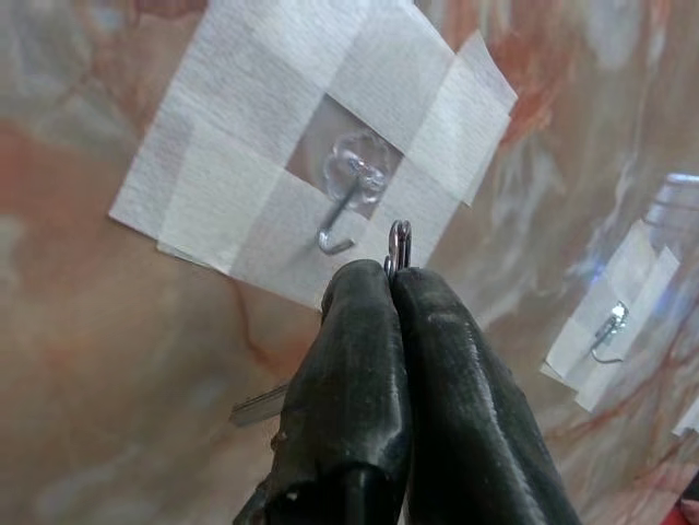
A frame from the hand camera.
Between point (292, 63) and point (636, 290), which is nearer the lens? point (292, 63)
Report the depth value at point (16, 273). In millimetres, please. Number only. 96
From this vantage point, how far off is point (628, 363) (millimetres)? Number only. 289
